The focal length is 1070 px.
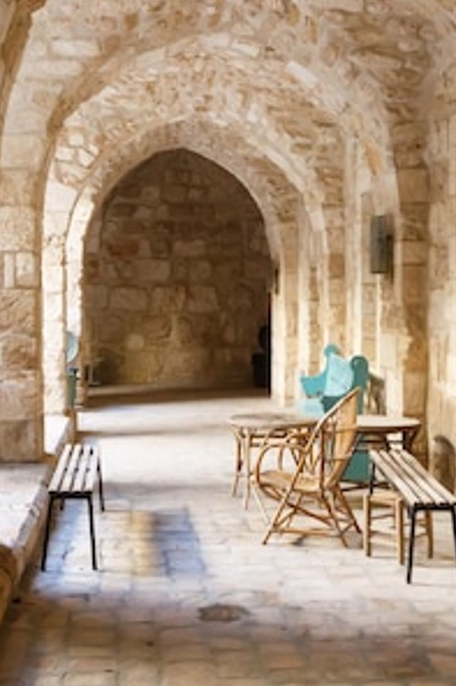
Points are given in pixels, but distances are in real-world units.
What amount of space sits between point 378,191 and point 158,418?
422 centimetres

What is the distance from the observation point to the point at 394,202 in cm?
674

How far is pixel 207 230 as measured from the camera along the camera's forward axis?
545 inches

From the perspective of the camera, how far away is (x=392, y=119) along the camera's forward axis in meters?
6.52

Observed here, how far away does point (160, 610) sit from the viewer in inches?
167

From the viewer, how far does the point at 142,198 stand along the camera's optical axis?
44.5ft

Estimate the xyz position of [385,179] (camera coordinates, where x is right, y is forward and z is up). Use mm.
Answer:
(1036, 6965, 1074)

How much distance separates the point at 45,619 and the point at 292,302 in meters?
7.42

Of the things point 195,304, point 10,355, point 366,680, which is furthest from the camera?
point 195,304

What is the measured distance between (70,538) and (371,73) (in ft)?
10.4

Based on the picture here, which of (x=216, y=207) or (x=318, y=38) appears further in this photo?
(x=216, y=207)

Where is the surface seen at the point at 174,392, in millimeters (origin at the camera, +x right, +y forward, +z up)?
(-633, 12940, -580)

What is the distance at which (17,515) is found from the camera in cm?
483

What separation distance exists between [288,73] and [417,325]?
6.89 ft

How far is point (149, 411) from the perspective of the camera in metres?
11.2

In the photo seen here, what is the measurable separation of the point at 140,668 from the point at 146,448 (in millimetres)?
5176

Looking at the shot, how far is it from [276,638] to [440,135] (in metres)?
3.42

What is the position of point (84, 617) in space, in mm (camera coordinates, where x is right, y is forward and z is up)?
(-533, 4135, -1014)

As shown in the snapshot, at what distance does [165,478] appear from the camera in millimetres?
7387

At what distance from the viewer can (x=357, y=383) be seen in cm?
690

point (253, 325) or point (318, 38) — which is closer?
point (318, 38)

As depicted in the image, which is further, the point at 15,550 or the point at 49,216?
the point at 49,216

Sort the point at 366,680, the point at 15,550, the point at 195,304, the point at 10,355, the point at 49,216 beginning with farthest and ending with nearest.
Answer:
the point at 195,304 → the point at 49,216 → the point at 10,355 → the point at 15,550 → the point at 366,680
